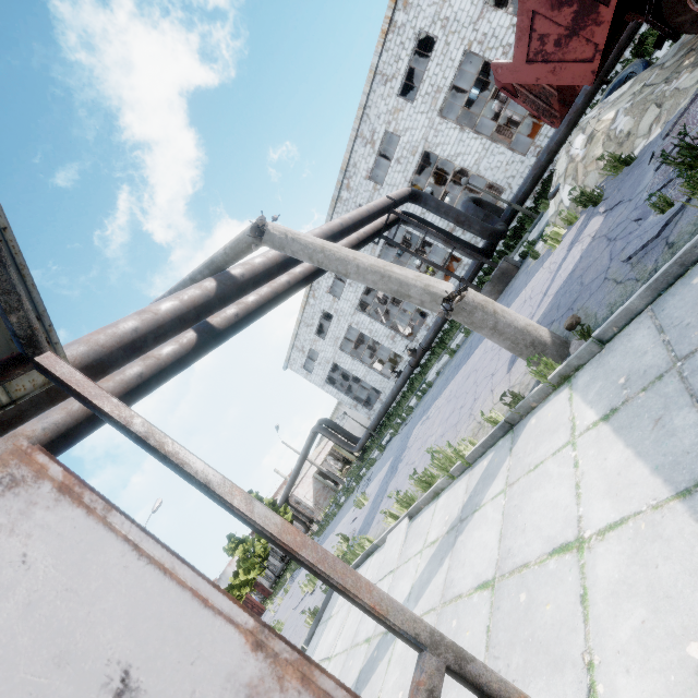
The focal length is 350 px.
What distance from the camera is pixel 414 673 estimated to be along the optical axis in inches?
45.2

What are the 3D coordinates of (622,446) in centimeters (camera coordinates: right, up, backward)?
(197, -70, -252)

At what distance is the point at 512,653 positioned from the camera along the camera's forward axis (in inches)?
93.4

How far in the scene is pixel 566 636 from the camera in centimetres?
206

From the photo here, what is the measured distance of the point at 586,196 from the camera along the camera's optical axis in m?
6.86

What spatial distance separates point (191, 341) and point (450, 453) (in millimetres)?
4758

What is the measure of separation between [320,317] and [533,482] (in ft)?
87.9

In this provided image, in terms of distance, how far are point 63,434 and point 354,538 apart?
628cm

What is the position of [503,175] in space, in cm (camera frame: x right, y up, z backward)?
(833, 938, -1883)

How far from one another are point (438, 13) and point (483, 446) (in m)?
21.2

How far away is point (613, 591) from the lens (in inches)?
76.5

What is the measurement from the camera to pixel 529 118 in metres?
46.2

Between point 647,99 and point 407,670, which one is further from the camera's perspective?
point 647,99

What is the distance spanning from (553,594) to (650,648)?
759 millimetres

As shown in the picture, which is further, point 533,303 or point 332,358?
point 332,358

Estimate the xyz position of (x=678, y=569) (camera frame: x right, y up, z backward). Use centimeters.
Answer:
(160, -107, -169)

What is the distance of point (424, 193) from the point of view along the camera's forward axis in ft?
47.2

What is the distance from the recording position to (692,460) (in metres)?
1.95

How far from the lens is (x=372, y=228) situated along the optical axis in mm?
12477

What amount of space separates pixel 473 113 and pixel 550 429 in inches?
1471

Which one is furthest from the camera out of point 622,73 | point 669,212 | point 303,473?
point 303,473

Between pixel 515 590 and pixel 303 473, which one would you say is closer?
pixel 515 590

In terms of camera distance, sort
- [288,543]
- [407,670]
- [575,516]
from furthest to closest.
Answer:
[407,670] > [575,516] > [288,543]
